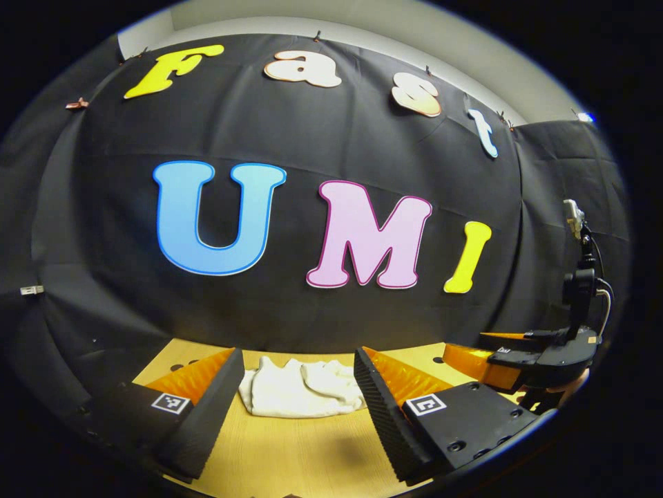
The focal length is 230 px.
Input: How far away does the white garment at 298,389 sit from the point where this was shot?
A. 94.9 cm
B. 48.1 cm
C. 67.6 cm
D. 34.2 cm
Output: B
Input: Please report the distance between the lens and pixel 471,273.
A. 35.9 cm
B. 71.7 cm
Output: B
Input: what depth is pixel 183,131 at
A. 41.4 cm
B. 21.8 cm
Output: A
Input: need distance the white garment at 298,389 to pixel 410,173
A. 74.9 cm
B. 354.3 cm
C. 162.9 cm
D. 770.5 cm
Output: A
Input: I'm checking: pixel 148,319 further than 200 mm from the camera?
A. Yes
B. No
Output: A
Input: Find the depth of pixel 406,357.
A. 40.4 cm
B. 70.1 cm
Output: B
